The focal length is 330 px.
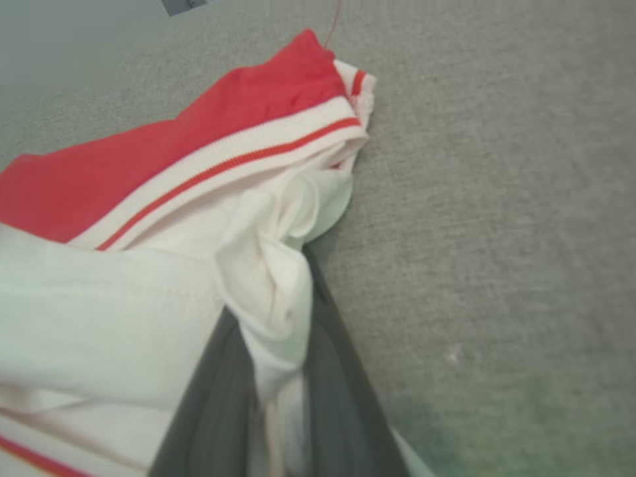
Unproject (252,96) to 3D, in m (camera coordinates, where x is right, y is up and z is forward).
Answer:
(-0.023, 0.049, 0.109)

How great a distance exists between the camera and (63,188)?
11.1 cm

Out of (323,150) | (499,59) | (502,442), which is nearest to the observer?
(502,442)

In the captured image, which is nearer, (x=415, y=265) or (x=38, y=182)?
(x=415, y=265)

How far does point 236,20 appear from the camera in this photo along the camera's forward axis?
0.594 ft

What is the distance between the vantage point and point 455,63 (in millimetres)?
122

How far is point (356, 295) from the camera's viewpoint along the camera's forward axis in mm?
85

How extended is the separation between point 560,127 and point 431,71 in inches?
1.83

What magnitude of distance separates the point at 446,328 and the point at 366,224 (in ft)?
0.110

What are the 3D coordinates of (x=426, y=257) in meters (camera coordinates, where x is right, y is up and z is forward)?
(0.028, -0.005, 0.087)

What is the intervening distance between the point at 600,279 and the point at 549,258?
11 millimetres

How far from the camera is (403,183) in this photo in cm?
9.9

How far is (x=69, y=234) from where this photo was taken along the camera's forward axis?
0.099 m

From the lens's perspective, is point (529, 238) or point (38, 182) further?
point (38, 182)

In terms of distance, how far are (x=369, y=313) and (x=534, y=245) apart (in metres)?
0.044

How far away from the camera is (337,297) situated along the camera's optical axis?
0.281 feet

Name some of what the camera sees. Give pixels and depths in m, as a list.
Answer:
- garment [232,99]: 0.109 m

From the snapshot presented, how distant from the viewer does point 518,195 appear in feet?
0.302
